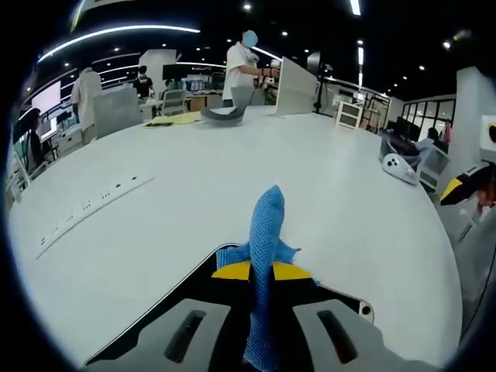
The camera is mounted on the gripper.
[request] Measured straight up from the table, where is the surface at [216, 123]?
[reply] 1.5 cm
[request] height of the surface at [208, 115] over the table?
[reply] 4.2 cm
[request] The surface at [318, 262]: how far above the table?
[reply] 0.0 cm
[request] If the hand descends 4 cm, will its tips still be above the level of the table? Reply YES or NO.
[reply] NO
